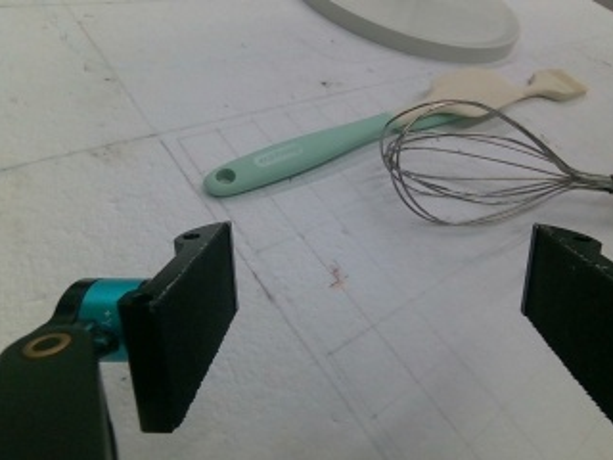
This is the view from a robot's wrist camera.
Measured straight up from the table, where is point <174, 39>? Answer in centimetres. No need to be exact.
About 0 cm.

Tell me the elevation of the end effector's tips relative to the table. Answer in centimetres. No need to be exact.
About 4 cm.

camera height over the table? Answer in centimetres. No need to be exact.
About 13 cm.

